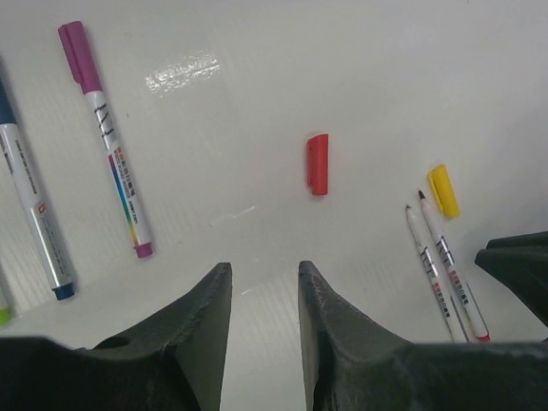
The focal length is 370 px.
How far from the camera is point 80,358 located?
41 millimetres

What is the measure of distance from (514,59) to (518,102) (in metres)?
0.038

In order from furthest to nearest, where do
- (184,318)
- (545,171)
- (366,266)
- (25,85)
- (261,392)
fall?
(545,171), (366,266), (261,392), (25,85), (184,318)

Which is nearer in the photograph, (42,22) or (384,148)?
(42,22)

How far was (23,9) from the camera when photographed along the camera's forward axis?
0.697 ft

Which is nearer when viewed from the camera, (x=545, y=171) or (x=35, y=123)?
(x=35, y=123)

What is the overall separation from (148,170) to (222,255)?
69 mm

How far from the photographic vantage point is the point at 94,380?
4.6 centimetres

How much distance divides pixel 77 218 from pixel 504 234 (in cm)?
32.4

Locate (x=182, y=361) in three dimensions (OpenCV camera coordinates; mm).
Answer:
(-19, 32, 77)

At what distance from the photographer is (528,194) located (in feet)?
1.036

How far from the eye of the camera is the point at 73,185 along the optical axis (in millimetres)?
216

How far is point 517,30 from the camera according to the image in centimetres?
31.8

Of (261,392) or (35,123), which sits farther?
(261,392)

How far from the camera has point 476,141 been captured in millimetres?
301

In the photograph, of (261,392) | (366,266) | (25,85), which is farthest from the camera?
(366,266)

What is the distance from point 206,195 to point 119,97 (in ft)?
0.258

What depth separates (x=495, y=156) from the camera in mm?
307

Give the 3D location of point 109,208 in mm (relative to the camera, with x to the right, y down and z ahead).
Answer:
(-97, 2, 221)

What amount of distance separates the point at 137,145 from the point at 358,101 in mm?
157

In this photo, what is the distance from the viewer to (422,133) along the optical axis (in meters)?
0.286

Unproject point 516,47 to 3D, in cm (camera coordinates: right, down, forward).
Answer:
(21.4, -14.0, 31.8)

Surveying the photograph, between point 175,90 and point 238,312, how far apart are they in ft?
0.482
